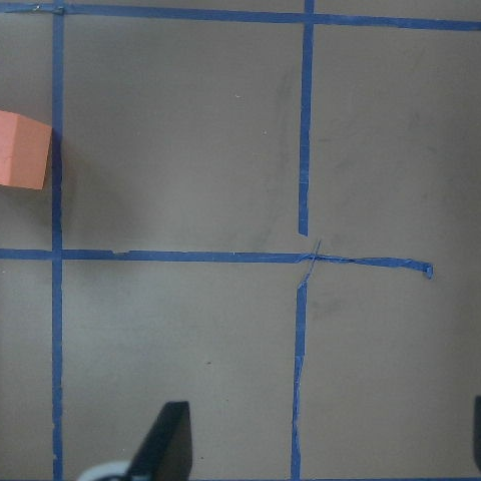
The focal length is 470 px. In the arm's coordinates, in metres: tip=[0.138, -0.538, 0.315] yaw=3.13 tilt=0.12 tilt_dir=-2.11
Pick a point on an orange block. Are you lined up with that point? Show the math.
Orange block: at (10, 142)
Where the gripper would land: (290, 299)
Offset right in the image ≈ -0.240 m
Offset up in the image ≈ 0.148 m
Image right, in the arm's axes = (cos(yaw), sin(yaw)) = (cos(3.13), sin(3.13)) = (-1.000, 0.012)
Image up, in the arm's axes = (-sin(yaw), cos(yaw)) = (-0.012, -1.000)
Move = offset right × image right + offset up × image up = -0.240 × (-1.000, 0.012) + 0.148 × (-0.012, -1.000) = (0.238, -0.151) m
Goal = tip + move = (0.138, -0.538) + (0.238, -0.151) = (0.376, -0.689) m
Length of the move = √(0.238² + (-0.151)²) = 0.282 m
Lined up (within 0.02 m)? 0.282 ≥ 0.02, so no
